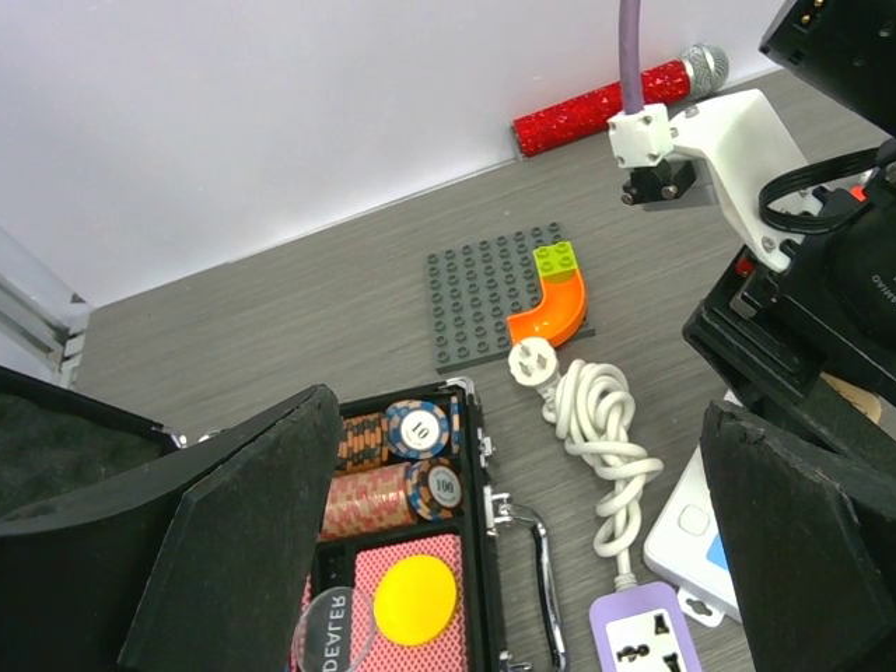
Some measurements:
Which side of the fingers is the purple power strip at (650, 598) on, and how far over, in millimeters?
Right: 66 millimeters.
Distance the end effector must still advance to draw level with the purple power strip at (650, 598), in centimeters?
About 2 centimeters.
